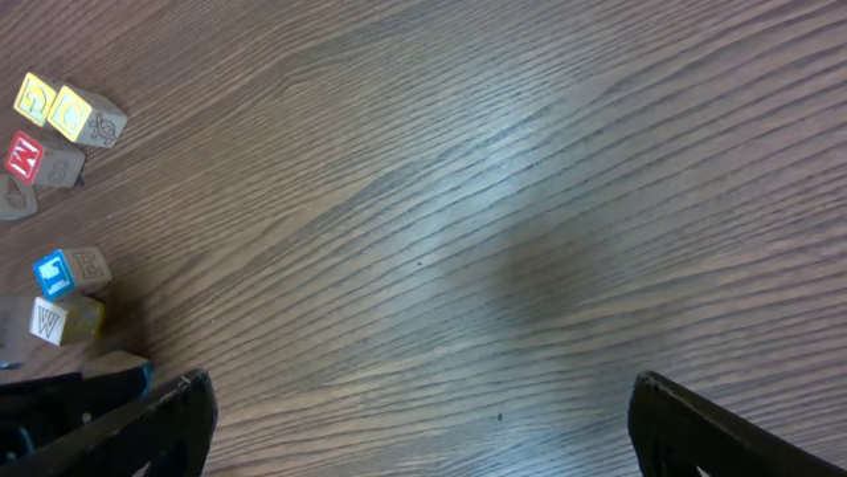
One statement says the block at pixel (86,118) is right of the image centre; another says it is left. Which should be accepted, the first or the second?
the second
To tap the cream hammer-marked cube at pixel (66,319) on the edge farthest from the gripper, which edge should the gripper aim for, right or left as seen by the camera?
left
